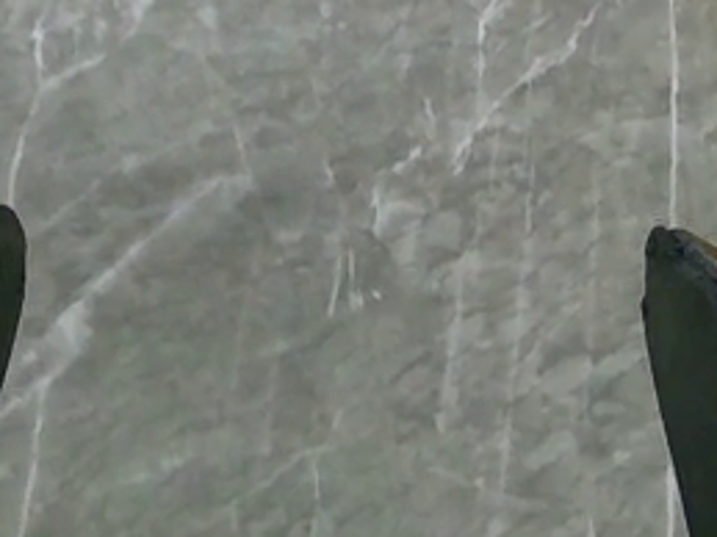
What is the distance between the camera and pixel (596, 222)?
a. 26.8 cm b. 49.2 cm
b
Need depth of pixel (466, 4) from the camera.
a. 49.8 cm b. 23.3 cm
a
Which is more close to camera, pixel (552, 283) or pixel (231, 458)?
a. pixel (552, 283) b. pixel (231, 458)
b
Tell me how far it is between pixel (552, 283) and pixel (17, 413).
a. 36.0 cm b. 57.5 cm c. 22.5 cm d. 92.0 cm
c
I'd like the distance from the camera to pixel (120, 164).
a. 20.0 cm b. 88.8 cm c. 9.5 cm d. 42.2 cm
d
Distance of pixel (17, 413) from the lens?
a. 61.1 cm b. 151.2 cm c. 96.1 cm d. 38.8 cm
d
